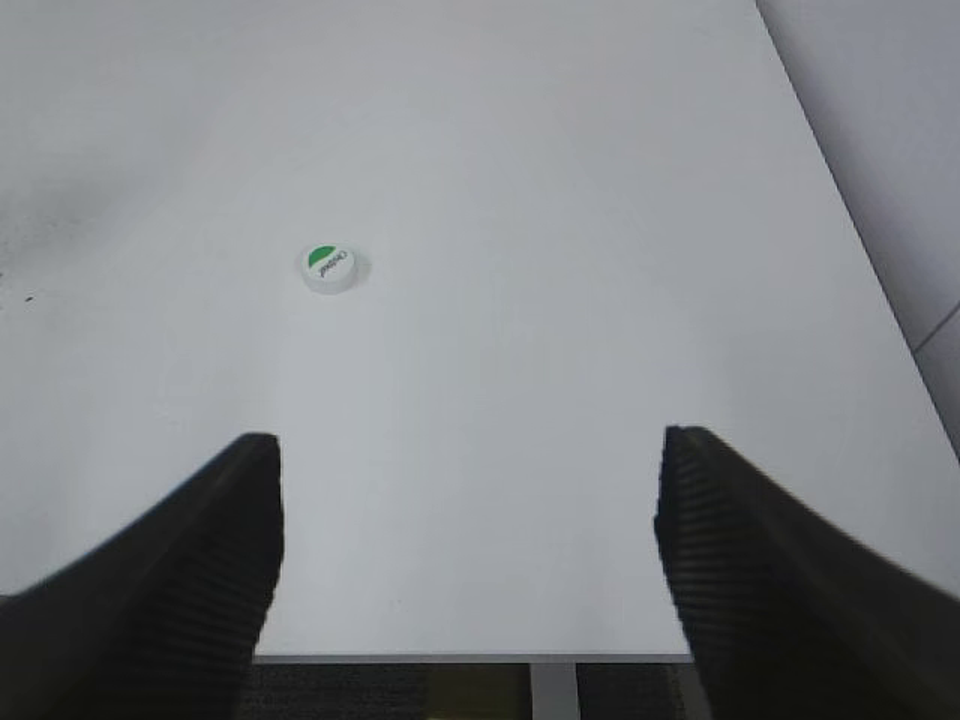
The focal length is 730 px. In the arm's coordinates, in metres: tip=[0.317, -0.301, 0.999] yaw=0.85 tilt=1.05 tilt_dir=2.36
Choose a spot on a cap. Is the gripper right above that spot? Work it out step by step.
Cap: at (332, 266)
Going straight down, the gripper lands at: (408, 714)
Gap right in the image ≈ -0.053 m
Gap up in the image ≈ 0.232 m
Image right, in the arm's axes = (cos(yaw), sin(yaw)) = (cos(0.85), sin(0.85)) = (0.660, 0.751)
Image up, in the arm's axes = (-sin(yaw), cos(yaw)) = (-0.751, 0.660)
Move = gap right · image right + gap up · image up = -0.053 · (0.660, 0.751) + 0.232 · (-0.751, 0.660) = (-0.209, 0.113) m
New position = tip + move = (0.317, -0.301) + (-0.209, 0.113) = (0.108, -0.188) m
Length of the move = √((-0.209)² + 0.113²) = 0.238 m
Lined up (within 0.02 m)? 0.238 ≥ 0.02, so no
